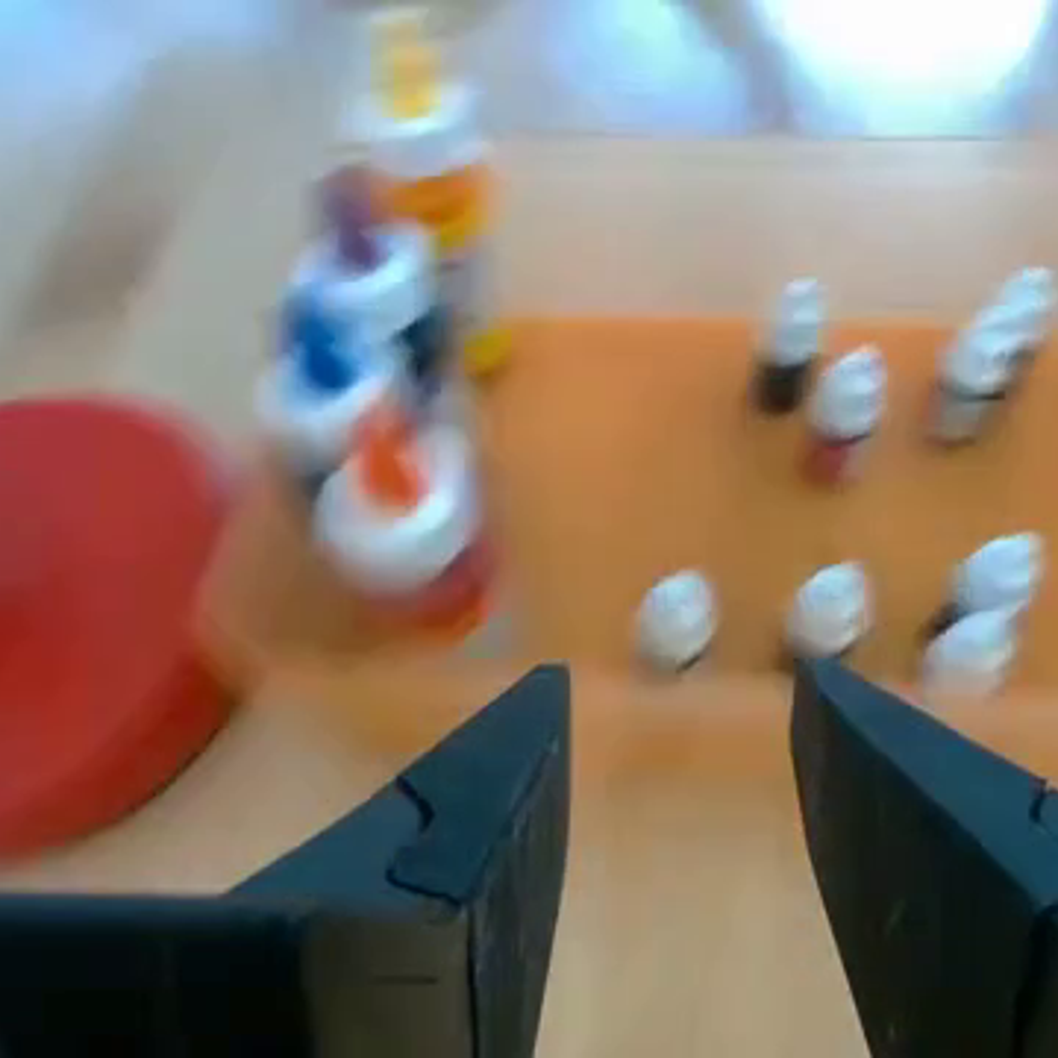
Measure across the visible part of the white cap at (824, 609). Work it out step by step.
Real size ≈ 1.9 cm
Endpoints: (792, 609), (871, 609)
Size in the image = 871 − 792 = 79 px
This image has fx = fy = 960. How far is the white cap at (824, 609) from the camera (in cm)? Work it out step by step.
Distance from the camera = focal length × real size ÷ size in the image = 960 × 1.9 ÷ 79 = 23.1 cm
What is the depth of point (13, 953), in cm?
3.5
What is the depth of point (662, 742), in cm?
24.6
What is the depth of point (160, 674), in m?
0.248
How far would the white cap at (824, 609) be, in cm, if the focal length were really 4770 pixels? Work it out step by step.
Distance from the camera = focal length × real size ÷ size in the image = 4770 × 1.9 ÷ 79 = 114.7 cm
